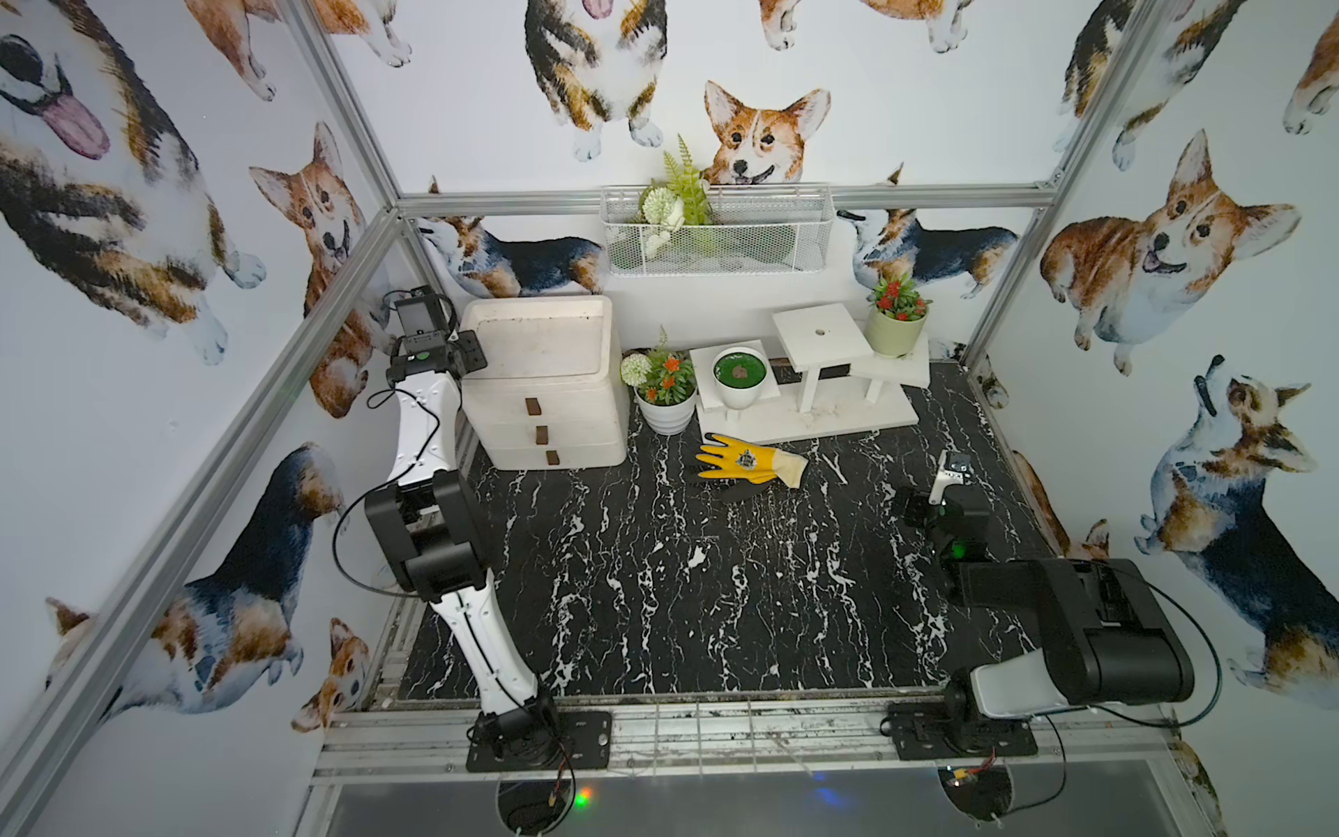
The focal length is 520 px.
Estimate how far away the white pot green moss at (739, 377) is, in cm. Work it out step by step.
Edge pixels: (739, 345), (739, 409)
Physical span ~ 11.6 cm
Span in the image = 409 - 345 = 64 px
Distance = focal length * physical span / span in the image = 520 * 11.6 / 64 = 94.2 cm
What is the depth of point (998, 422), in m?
1.192
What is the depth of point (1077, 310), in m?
0.938
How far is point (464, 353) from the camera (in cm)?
82.5
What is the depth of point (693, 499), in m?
1.011
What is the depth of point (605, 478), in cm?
105.1
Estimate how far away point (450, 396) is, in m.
0.651
